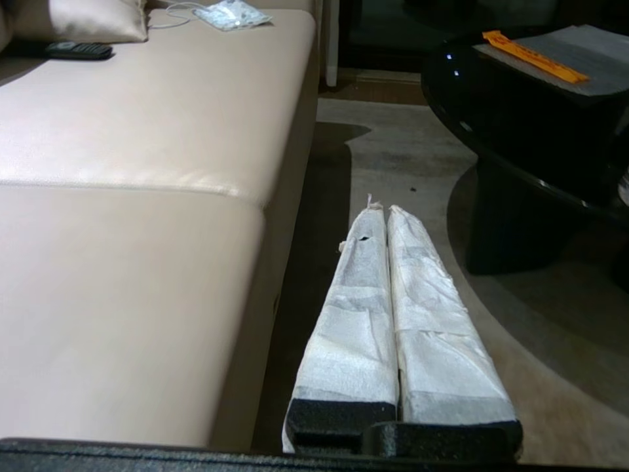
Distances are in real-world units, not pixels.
How far is the spot at pixel (x=2, y=88) to the spot at pixel (x=122, y=183)? No need to be exact. Write numbers in words.
=> three hundred eighty-three millimetres
How long would a straight line from the spot at pixel (x=101, y=415) to the spot at pixel (x=204, y=297) be? No need to be exact. Write numbers in words.
=> one hundred thirty millimetres
Which sits in front relative to the camera, the spot at pixel (x=122, y=183) or the spot at pixel (x=155, y=385)?
=> the spot at pixel (x=155, y=385)
Which is the closer of the two, the spot at pixel (x=335, y=136) or the spot at pixel (x=204, y=297)?
=> the spot at pixel (x=204, y=297)
